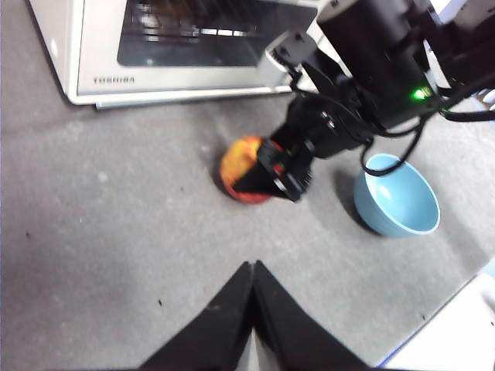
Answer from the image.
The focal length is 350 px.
- You're trying to reach the apple at x=240, y=158. Move left or right?
= left
- would 160mm of forward travel leave the gripper short of the apple at x=240, y=158
(Y/N)
= Y
